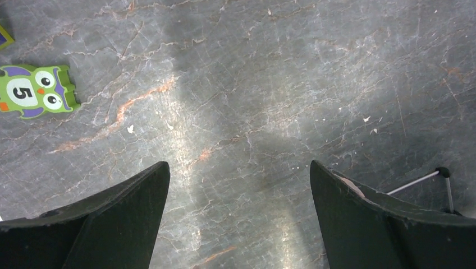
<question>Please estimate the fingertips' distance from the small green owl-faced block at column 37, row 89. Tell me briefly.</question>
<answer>Something like 24.0 centimeters.</answer>
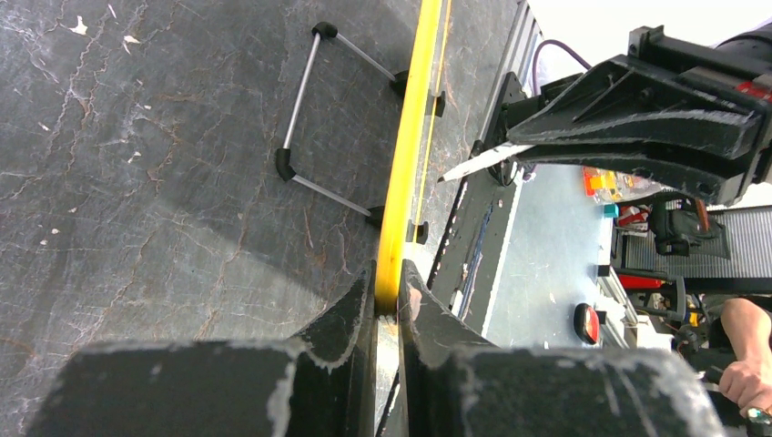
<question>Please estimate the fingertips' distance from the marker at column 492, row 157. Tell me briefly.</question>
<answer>Something like 14.7 centimeters.</answer>
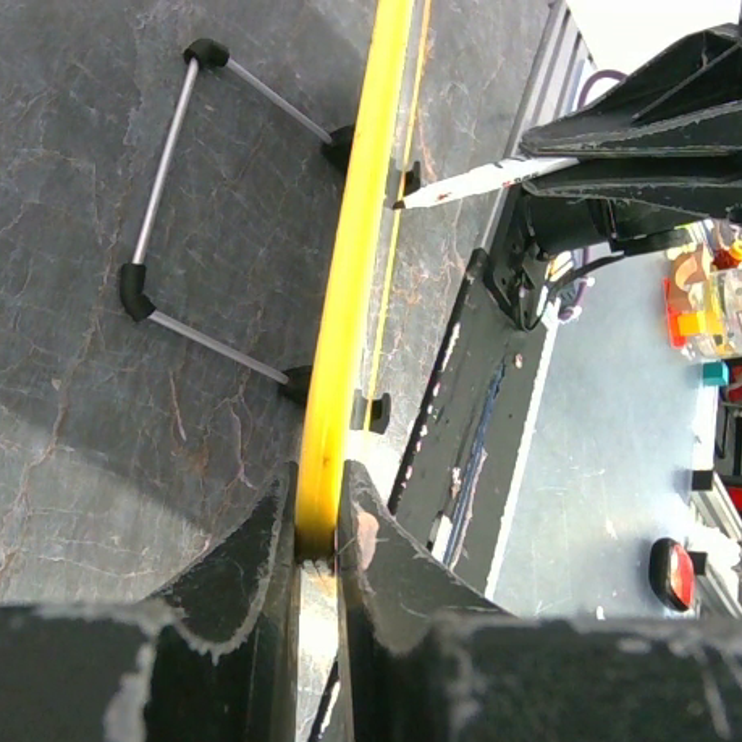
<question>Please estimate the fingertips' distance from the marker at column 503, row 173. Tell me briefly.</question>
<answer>Something like 17.4 centimeters.</answer>
